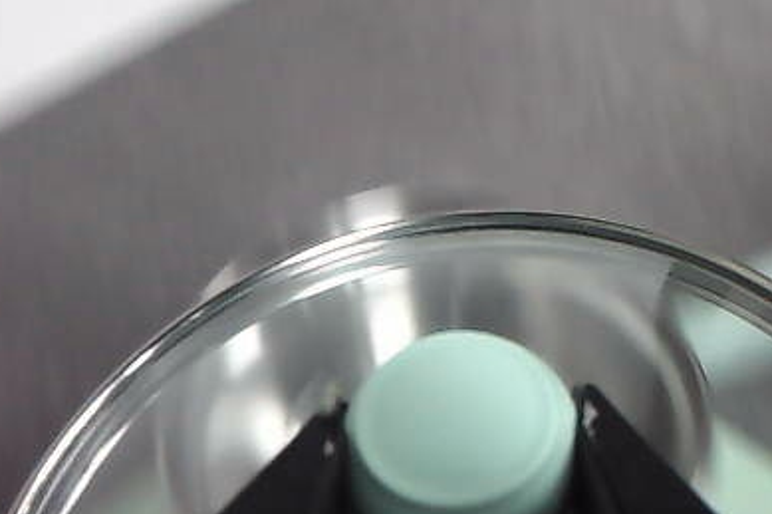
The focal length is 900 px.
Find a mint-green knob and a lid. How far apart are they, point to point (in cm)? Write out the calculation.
Mint-green knob: at (461, 425), depth ≈ 10.8 cm
Lid: at (143, 469), depth ≈ 16.9 cm
Gap across the image ≈ 6.3 cm
Depth gap = 16.9 - 10.8 = 6.1 cm
Total distance = sqrt(gap across the image^2 + depth gap^2) = sqrt(6.3^2 + 6.1^2) = 8.8 cm
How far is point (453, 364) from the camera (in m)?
0.116
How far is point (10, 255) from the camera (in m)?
0.485
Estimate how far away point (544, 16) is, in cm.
62.5
